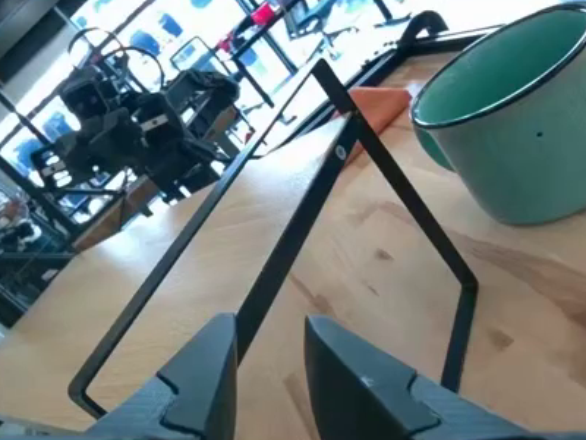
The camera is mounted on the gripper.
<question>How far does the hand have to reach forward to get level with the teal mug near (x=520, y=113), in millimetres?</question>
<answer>Around 178mm to go.</answer>
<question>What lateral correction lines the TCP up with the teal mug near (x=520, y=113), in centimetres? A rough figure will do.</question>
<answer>It comes to 15cm right.</answer>
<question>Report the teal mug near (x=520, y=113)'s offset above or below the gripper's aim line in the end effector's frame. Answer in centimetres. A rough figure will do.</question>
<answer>It's 4cm up in the gripper's frame.</answer>
